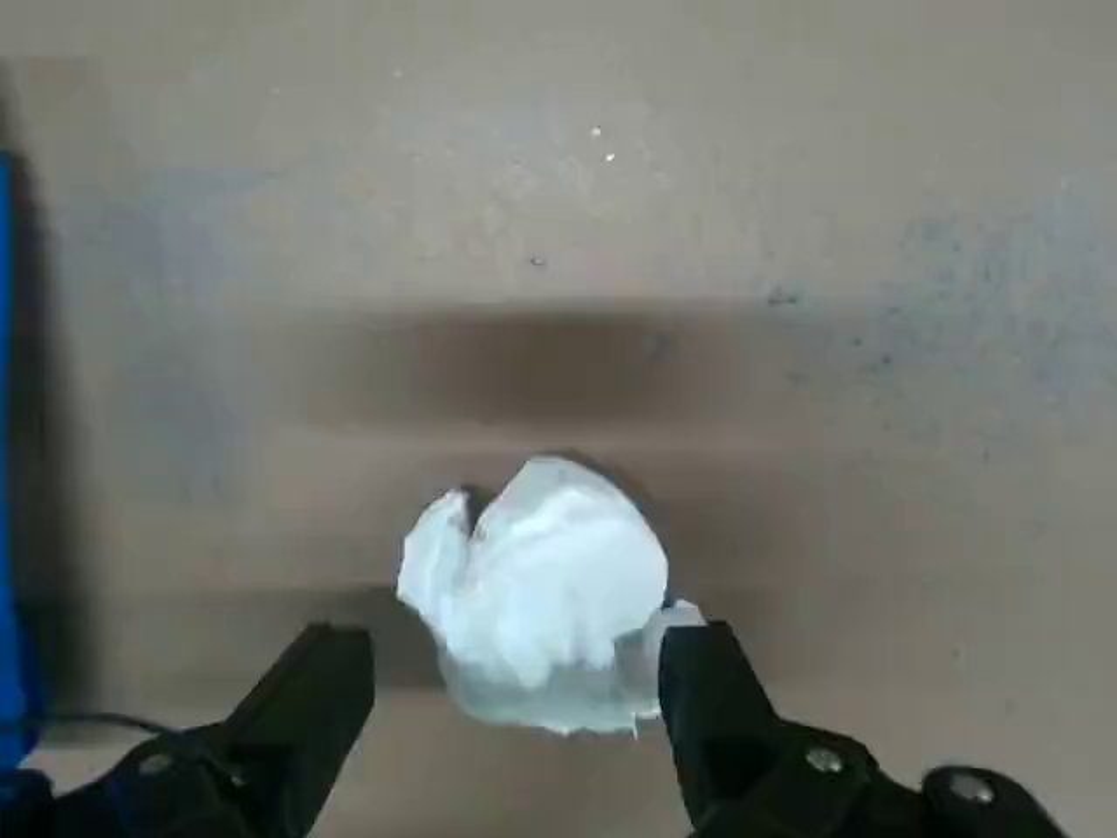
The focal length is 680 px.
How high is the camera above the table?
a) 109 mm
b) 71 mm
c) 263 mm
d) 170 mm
d)
